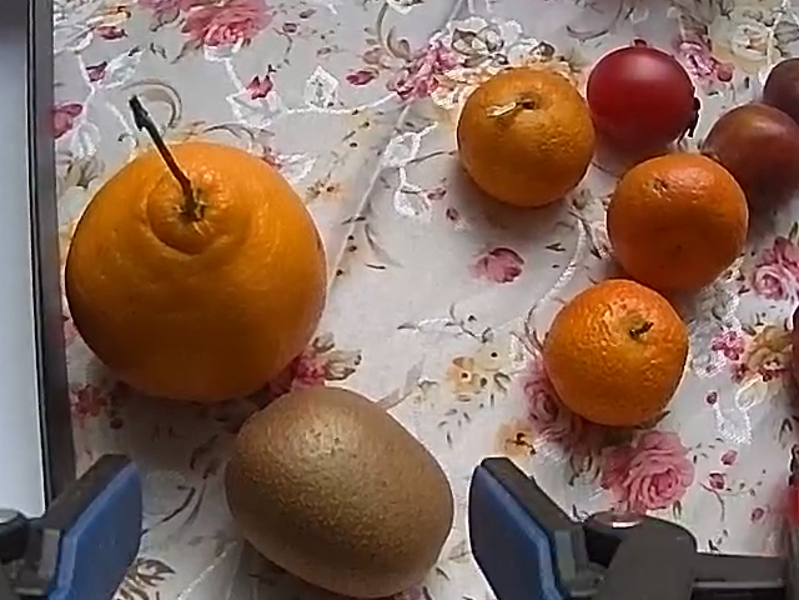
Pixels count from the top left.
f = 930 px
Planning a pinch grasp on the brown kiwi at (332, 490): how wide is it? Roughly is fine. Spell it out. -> five centimetres
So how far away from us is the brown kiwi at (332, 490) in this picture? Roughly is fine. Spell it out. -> twenty centimetres
